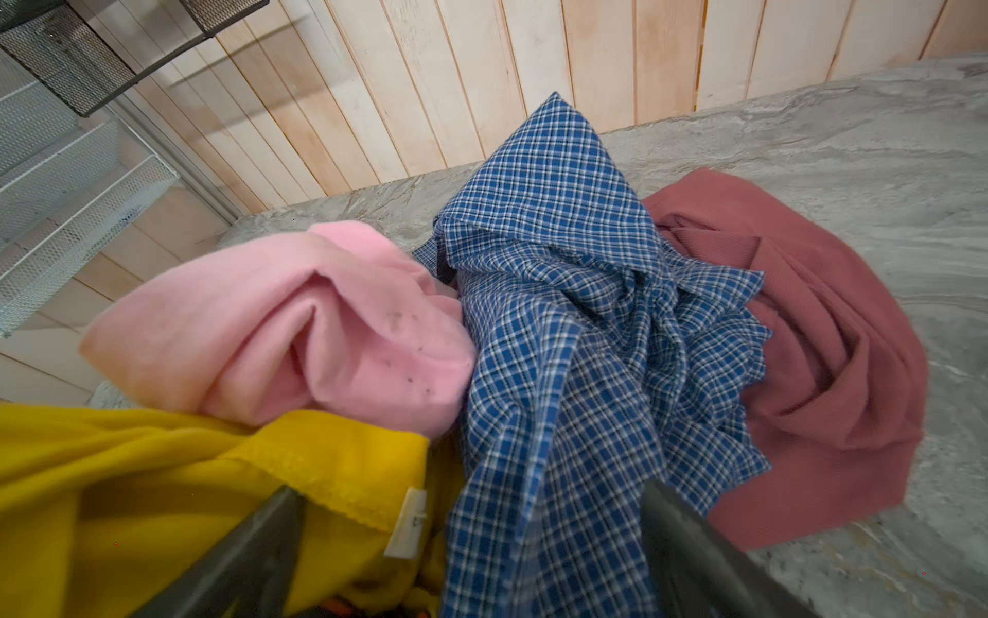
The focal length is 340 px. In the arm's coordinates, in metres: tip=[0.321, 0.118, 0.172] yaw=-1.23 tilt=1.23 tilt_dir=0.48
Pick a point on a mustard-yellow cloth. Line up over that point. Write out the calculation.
Mustard-yellow cloth: at (200, 466)
Where the gripper would land: (484, 512)
Error right in the image: about -0.048 m
Error up in the image: about 0.002 m
Image right, in the arm's axes = (cos(yaw), sin(yaw)) = (cos(-1.23), sin(-1.23)) = (0.334, -0.942)
Image up, in the arm's axes = (-sin(yaw), cos(yaw)) = (0.942, 0.334)
Move = error right * image right + error up * image up = -0.048 * (0.334, -0.942) + 0.002 * (0.942, 0.334) = (-0.014, 0.046) m
New position = tip + move = (0.321, 0.118) + (-0.014, 0.046) = (0.307, 0.164) m
Length of the move = sqrt((-0.014)^2 + 0.046^2) = 0.048 m
Lined up before moving (within 0.02 m)? 0.048 >= 0.02, so no
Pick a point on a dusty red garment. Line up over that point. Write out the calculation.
Dusty red garment: at (839, 402)
Where the gripper would land: (484, 512)
Error right in the image: about 0.151 m
Error up in the image: about 0.052 m
Image right, in the arm's axes = (cos(yaw), sin(yaw)) = (cos(-1.23), sin(-1.23)) = (0.334, -0.942)
Image up, in the arm's axes = (-sin(yaw), cos(yaw)) = (0.942, 0.334)
Move = error right * image right + error up * image up = 0.151 * (0.334, -0.942) + 0.052 * (0.942, 0.334) = (0.099, -0.125) m
New position = tip + move = (0.321, 0.118) + (0.099, -0.125) = (0.420, -0.007) m
Length of the move = sqrt(0.099^2 + (-0.125)^2) = 0.159 m
Lined up before moving (within 0.02 m)? 0.159 >= 0.02, so no
